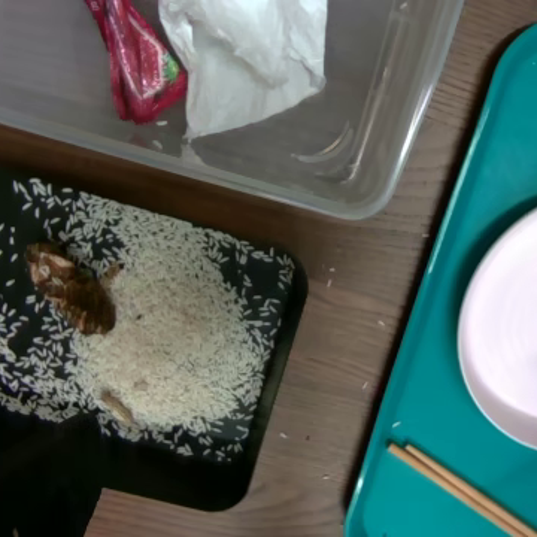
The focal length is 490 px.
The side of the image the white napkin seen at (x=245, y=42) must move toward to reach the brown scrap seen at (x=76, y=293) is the left.
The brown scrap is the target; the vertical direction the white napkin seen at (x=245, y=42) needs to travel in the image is down.
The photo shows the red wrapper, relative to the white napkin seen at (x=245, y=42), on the left.
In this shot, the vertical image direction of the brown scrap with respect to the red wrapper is down.
